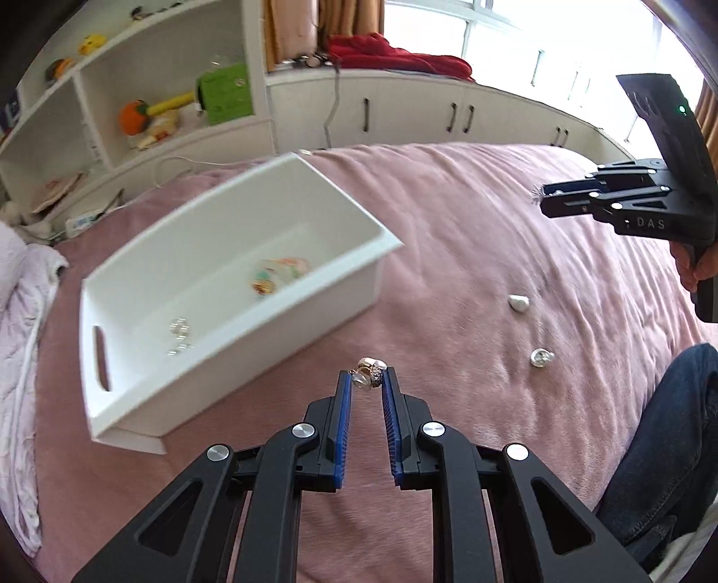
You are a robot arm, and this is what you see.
Question: Let me know the depth of the white bin near (134, 395).
1: 0.690 m
2: 0.400 m
3: 0.135 m
4: 0.232 m
Answer: 3: 0.135 m

Question: Does the pearl-like bead near (369, 371) fall at a range of less than 0.06 m from the camera?
1: No
2: Yes
Answer: 1: No

Question: What's the camera depth reading for the pink bedspread near (471, 268)?
1: 0.177 m
2: 0.311 m
3: 0.100 m
Answer: 2: 0.311 m

Question: how far the white bin near (134, 395) from the surface at (352, 333)
1: 0.406 m
2: 0.099 m
3: 0.823 m
4: 0.201 m
Answer: 4: 0.201 m

Question: distance from camera to the surface at (378, 376)?
1: 0.120 m
2: 0.202 m
3: 0.570 m
4: 0.339 m
Answer: 1: 0.120 m

Question: Relative to the surface at (154, 414), how far back does the surface at (291, 97) sit?
1: 0.307 m
2: 1.144 m
3: 0.738 m
4: 0.476 m
Answer: 4: 0.476 m

